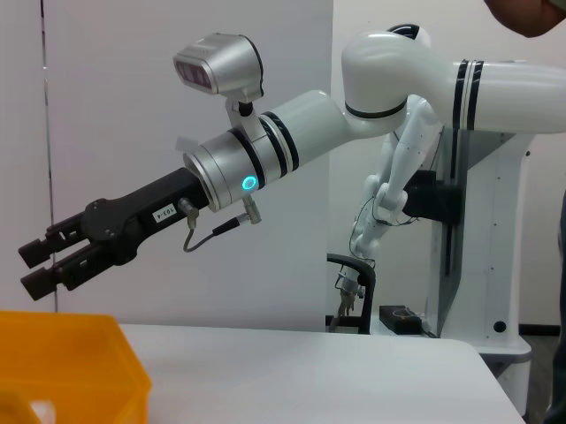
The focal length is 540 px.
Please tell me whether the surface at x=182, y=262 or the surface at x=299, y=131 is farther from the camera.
The surface at x=182, y=262
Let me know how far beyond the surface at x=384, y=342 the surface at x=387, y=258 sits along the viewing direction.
203.3 cm
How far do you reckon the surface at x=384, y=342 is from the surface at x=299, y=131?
35.1 cm
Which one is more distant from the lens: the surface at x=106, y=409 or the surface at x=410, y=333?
The surface at x=410, y=333
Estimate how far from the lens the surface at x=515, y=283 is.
199.0 cm
